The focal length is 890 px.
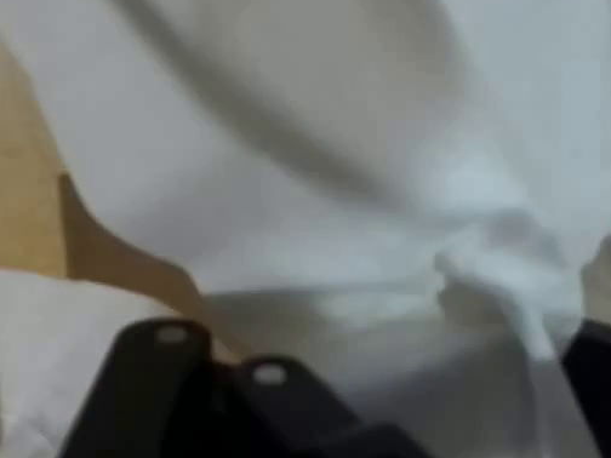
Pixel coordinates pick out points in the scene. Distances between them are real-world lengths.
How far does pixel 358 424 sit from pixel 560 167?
74 mm

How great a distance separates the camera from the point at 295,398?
0.377ft

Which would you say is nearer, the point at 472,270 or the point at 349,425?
the point at 349,425

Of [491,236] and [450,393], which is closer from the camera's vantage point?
[450,393]

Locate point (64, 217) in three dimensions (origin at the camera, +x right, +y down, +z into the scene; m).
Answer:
(-0.053, -0.003, 0.201)

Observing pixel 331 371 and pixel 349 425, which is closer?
pixel 349 425

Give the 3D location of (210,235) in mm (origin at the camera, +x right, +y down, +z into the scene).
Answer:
(-16, 1, 153)

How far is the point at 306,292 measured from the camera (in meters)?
0.150

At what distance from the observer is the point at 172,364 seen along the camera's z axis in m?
0.119

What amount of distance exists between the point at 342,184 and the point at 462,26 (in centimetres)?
3.4

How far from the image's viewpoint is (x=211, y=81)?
15.1 cm

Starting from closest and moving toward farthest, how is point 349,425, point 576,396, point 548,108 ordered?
point 349,425
point 576,396
point 548,108

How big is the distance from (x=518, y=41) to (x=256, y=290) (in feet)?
0.204

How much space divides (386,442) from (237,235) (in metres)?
0.062

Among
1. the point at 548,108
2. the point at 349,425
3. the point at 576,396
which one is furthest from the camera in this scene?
the point at 548,108

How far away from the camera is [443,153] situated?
0.484 ft

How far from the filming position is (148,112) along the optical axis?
15.4 cm

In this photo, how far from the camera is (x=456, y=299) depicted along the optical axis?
0.149 meters

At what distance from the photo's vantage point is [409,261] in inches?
5.85

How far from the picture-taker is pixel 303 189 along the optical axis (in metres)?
0.150

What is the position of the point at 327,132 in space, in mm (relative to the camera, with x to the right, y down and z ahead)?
(4, -16, 149)

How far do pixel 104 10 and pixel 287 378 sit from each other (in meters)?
0.073

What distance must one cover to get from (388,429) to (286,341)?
0.171 ft
